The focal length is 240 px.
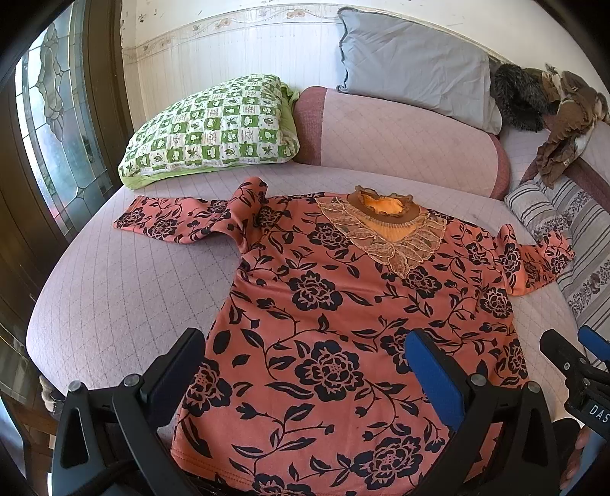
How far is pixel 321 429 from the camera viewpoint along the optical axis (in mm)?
180

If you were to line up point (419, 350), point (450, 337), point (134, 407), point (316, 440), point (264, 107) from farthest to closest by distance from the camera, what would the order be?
point (264, 107) > point (450, 337) > point (316, 440) > point (419, 350) > point (134, 407)

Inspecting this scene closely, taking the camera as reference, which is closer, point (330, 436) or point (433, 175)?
point (330, 436)

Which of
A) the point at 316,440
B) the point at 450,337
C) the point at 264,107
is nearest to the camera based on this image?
the point at 316,440

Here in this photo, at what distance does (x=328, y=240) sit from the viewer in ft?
1.313

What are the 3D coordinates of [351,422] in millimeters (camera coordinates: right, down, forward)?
(44, 156, 183)

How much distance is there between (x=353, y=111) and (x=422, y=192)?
34.5 cm

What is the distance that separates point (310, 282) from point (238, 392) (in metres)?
0.175

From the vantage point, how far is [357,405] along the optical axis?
0.642ft

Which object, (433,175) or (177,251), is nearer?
(177,251)

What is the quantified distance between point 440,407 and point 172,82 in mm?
1325

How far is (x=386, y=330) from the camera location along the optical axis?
264mm

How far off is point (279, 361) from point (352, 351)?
3.12 inches

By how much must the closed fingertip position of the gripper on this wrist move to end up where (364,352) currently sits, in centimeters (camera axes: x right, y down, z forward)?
(6.6, 6.6, 10.8)

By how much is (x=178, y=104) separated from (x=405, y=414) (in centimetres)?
96.0

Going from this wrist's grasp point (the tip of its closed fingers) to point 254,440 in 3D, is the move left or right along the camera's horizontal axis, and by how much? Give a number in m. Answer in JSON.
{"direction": "left", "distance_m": 0.048}

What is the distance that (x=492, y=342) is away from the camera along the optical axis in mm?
219

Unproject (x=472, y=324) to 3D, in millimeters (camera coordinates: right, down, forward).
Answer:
(244, 92, 268)

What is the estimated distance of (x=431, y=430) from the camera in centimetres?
16.6

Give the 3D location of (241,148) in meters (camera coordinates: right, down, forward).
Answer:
(-0.178, -0.314, 0.582)

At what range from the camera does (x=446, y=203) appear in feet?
1.773

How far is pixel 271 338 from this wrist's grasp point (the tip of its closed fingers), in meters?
0.135

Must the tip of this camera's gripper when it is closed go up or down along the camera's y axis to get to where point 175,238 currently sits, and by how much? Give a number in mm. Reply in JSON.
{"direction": "up", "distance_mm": 78}

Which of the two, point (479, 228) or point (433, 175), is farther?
point (433, 175)

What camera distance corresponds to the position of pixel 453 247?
0.394m

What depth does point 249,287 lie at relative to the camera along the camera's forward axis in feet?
1.016

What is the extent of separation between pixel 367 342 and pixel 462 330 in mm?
150
